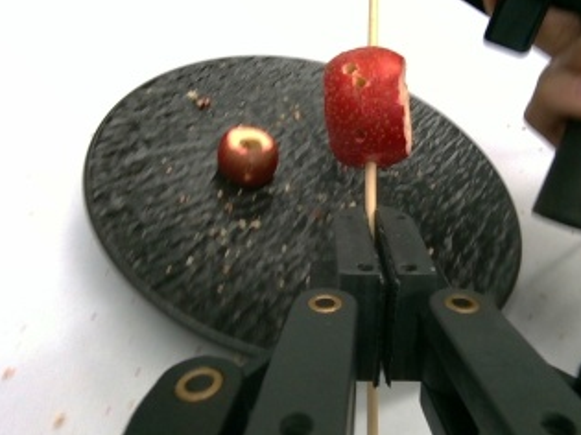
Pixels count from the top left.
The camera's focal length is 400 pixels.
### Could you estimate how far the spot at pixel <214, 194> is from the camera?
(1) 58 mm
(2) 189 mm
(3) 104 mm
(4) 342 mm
(2) 189 mm

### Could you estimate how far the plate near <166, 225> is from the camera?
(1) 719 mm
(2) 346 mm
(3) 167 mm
(3) 167 mm

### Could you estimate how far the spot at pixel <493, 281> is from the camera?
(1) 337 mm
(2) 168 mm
(2) 168 mm

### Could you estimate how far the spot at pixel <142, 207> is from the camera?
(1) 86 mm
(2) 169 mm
(2) 169 mm

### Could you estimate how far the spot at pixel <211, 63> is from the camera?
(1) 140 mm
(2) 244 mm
(2) 244 mm

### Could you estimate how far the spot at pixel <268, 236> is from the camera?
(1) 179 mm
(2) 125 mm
(1) 179 mm

